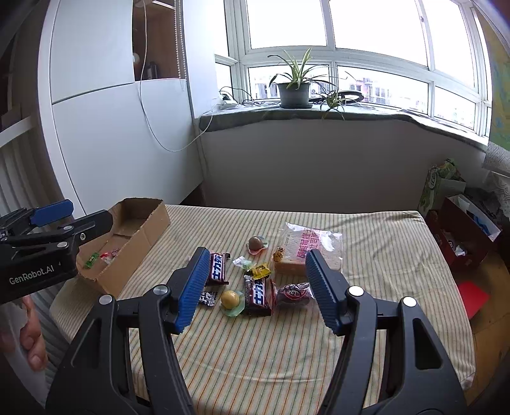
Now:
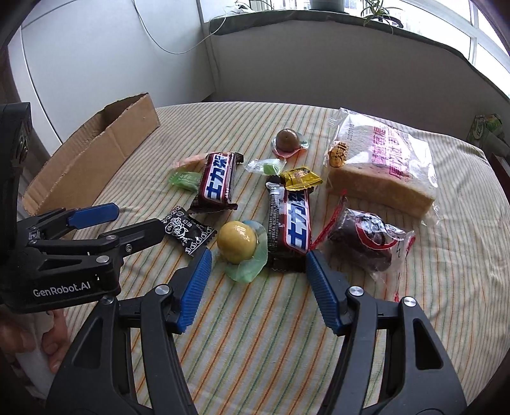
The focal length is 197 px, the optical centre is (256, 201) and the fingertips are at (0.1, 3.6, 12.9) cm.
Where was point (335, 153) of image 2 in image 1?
[276, 254]
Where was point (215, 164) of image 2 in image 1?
[215, 260]
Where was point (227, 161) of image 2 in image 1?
[221, 258]
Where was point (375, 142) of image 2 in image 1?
[301, 243]
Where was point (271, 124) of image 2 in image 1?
[246, 229]
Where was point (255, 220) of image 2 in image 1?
[238, 290]
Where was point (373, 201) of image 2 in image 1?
[301, 275]
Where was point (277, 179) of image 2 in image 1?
[249, 273]
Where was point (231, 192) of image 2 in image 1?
[225, 275]
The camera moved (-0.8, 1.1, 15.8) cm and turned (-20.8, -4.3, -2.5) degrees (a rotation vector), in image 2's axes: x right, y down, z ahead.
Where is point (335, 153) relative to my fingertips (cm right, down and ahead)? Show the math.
In image 1: (276, 254)
Lens distortion: too large to triangulate
Estimated depth ≈ 14.1 cm
Right of the camera ≈ 6.1 cm
Down from the camera ≈ -3.8 cm
From the fingertips = (right, down, depth) - fingertips = (6.1, -3.8, 14.1) - (0.1, 3.6, 12.9) = (6.0, -7.4, 1.2) cm
Between the fingers? no
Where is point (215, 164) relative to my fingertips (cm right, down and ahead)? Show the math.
In image 1: (215, 260)
Lens distortion: too large to triangulate
Estimated depth ≈ 17.1 cm
Right of the camera = (x - centre x) × depth / focal length = (215 - 256) × 17.1 / 197 = -3.6 cm
Down from the camera = (y - centre y) × depth / focal length = (164 - 201) × 17.1 / 197 = -3.2 cm
From the fingertips = (right, down, depth) - fingertips = (-3.6, -3.2, 17.1) - (0.1, 3.6, 12.9) = (-3.7, -6.8, 4.2) cm
Between the fingers? no
